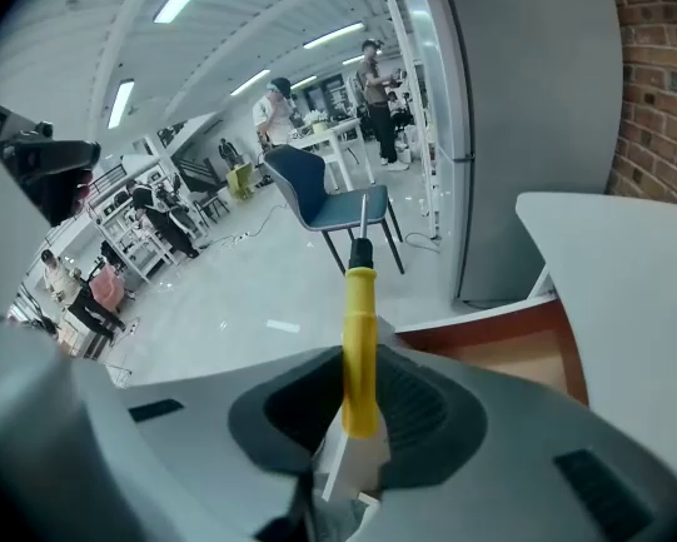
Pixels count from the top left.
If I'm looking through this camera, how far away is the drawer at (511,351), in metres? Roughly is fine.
0.23 m

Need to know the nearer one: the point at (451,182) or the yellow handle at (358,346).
the yellow handle at (358,346)

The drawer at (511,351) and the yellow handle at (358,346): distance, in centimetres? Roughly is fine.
31 cm

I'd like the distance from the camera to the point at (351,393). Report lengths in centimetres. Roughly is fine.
10 cm

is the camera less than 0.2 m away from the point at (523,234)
no

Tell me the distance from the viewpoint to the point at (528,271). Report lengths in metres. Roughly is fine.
0.52 m

